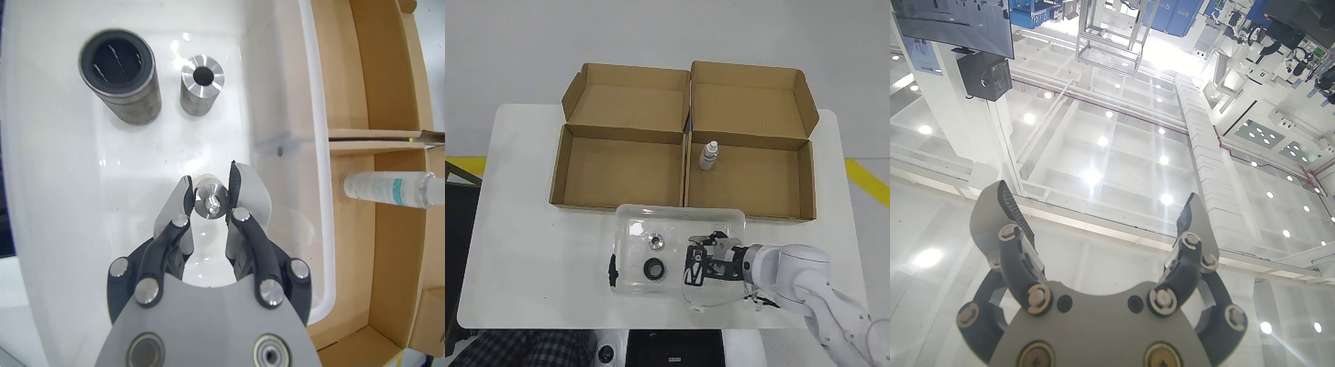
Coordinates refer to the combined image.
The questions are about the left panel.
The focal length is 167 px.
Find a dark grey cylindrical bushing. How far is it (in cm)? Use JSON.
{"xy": [119, 91], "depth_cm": 11.2}
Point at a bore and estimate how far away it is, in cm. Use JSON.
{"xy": [201, 87], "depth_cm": 14.3}
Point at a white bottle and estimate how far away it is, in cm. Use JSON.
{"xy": [386, 190], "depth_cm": 17.9}
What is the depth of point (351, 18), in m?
0.24
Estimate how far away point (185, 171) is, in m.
0.19
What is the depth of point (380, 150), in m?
0.19
